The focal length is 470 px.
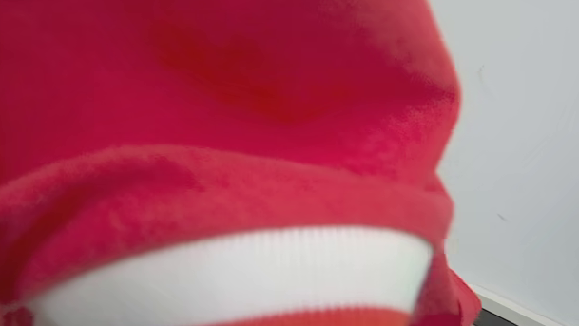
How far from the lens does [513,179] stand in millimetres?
615

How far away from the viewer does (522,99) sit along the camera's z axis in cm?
57.3

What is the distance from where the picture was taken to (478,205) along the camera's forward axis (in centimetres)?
66.2

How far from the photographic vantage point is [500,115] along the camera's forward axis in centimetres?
59.6

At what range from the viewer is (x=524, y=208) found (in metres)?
0.619

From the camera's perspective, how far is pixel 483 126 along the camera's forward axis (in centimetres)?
61.6

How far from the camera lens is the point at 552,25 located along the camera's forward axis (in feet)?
1.724

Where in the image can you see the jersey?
(48, 113)

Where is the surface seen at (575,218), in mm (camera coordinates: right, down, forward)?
(354, 69, 580)

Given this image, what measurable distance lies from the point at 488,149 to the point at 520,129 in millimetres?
49

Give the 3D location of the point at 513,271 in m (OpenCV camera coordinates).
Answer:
(0.320, 0.156, 0.662)

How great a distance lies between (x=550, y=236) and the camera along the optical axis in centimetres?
61.0
